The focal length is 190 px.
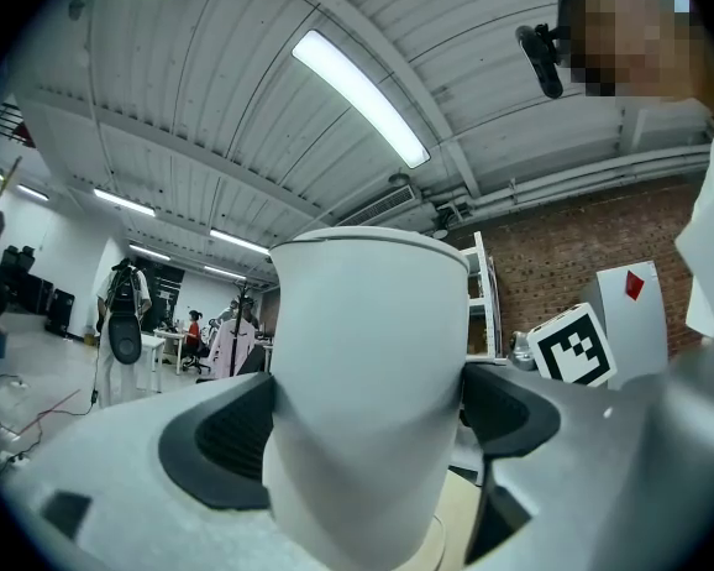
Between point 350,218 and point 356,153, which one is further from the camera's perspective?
point 350,218

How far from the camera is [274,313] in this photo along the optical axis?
15.407 feet

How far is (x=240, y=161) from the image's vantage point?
176.0 cm

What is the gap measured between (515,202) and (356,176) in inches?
69.96

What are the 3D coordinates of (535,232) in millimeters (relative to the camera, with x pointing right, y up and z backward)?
(1890, 560, -1467)

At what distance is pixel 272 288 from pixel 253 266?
32.39 inches

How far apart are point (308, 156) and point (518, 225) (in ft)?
8.005

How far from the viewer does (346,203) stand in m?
2.486

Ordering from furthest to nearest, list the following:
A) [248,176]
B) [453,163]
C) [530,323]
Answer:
1. [248,176]
2. [453,163]
3. [530,323]

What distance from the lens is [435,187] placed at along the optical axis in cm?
199.2

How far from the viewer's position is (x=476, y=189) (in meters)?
1.681

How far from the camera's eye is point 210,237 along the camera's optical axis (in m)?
3.160

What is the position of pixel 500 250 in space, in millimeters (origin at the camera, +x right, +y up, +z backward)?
(1591, 391, -1730)

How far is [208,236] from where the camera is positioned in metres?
3.098

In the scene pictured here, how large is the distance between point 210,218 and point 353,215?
2.651 m

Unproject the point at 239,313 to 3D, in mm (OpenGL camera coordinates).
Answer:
(-1492, -352, -2144)

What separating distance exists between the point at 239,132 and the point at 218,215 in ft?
6.143

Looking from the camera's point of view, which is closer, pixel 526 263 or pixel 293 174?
pixel 526 263

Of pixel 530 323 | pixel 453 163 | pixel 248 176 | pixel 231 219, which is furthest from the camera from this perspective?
pixel 231 219

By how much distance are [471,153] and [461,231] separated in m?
0.947

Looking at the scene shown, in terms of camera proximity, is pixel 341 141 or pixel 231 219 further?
pixel 231 219

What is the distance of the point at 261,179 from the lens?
199.8 centimetres

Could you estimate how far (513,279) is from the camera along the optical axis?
158.2 centimetres
